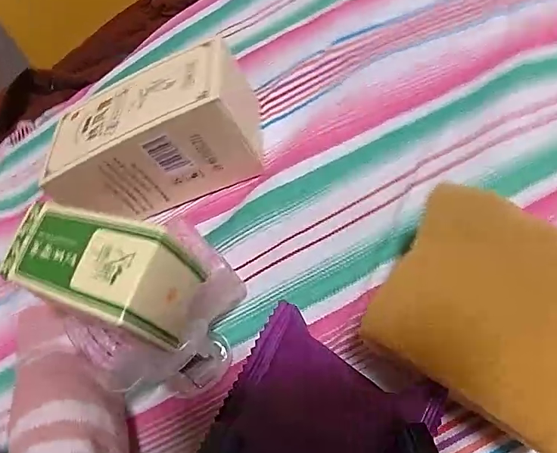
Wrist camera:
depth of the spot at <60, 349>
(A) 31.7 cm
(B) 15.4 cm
(B) 15.4 cm
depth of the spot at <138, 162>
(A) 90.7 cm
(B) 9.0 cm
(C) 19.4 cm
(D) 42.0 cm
(C) 19.4 cm
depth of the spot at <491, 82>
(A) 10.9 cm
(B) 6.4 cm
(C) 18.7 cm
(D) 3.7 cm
(C) 18.7 cm
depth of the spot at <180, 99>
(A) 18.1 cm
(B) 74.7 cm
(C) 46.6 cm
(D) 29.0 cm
(A) 18.1 cm
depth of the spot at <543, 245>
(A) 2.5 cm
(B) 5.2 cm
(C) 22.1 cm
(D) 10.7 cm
(D) 10.7 cm
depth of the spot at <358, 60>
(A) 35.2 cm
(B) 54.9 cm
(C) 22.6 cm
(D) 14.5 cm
(C) 22.6 cm
